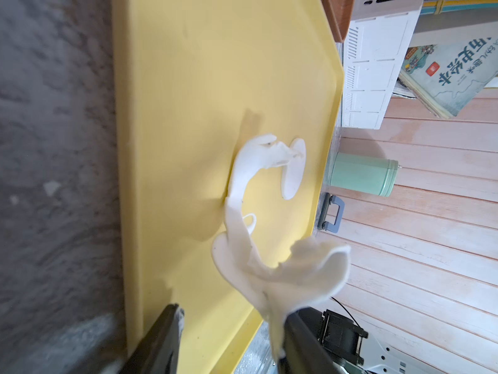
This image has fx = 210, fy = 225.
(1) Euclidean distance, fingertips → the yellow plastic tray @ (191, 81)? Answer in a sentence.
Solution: The distance separating the yellow plastic tray @ (191, 81) from the fingertips is 3.6 in.
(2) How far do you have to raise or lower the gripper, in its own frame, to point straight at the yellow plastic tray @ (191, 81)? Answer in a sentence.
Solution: The up/down offset of the yellow plastic tray @ (191, 81) from the tool axis, in the gripper's own frame, is 3.4 in up.
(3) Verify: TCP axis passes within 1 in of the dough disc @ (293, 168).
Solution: no
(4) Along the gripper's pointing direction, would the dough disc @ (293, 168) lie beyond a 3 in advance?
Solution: yes
